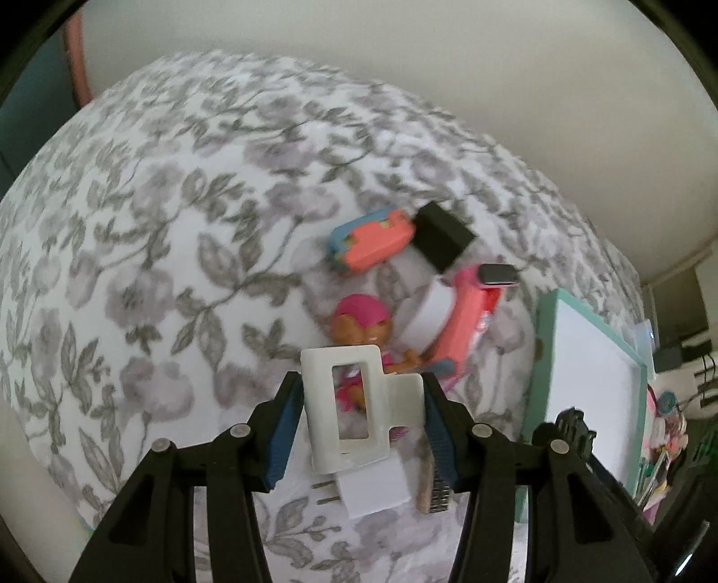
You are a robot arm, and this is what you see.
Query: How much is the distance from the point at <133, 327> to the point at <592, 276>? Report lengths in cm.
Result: ~54.5cm
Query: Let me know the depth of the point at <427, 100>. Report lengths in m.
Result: ~0.369m
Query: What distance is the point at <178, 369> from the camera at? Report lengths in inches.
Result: ~6.3in
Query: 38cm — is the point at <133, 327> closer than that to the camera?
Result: yes
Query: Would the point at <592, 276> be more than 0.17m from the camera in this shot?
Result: yes
